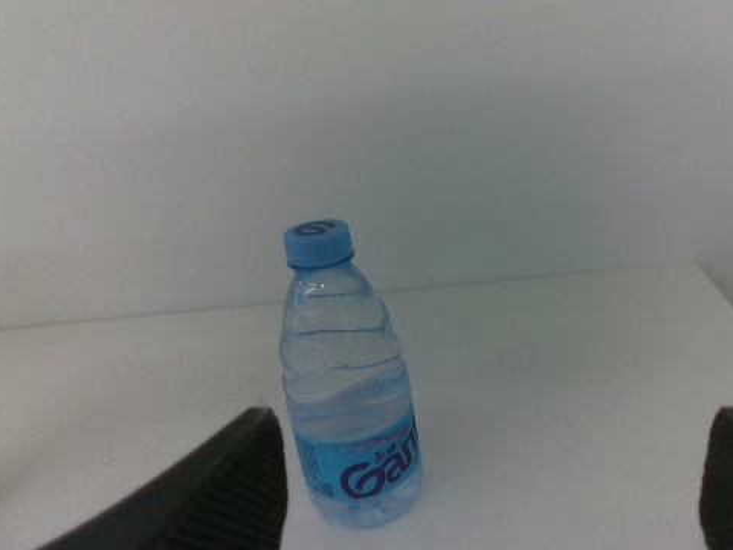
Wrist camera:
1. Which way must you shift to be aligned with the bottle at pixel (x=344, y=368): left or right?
left
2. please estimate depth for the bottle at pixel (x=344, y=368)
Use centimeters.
34.3cm
